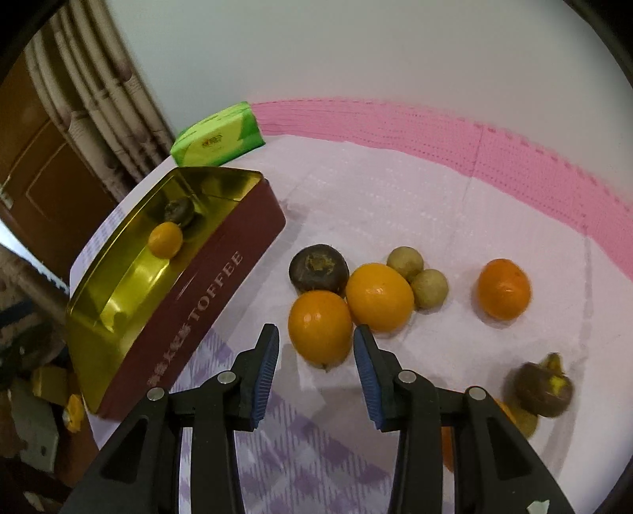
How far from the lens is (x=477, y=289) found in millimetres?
125

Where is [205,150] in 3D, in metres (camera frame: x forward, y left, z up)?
(0.294, 0.156, 0.168)

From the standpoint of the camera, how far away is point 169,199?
0.267 meters

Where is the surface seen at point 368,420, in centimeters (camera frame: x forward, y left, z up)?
(11.4, -2.9, -8.4)

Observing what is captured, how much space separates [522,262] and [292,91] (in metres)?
0.497

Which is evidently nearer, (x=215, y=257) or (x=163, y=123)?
(x=215, y=257)

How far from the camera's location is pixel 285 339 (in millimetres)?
154

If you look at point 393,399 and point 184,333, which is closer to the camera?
point 393,399

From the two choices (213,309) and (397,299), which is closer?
(397,299)

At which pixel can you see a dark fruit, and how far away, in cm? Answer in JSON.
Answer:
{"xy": [319, 269], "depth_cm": 15.0}

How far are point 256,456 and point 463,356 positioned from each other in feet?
0.452

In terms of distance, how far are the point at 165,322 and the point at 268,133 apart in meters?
0.336

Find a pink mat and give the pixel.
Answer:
[514, 146]

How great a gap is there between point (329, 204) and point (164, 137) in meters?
1.156

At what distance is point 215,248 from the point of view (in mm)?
155

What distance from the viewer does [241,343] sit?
0.520 ft

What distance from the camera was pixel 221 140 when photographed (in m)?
0.292

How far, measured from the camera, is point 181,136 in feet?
0.973

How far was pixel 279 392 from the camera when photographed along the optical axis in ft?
0.440
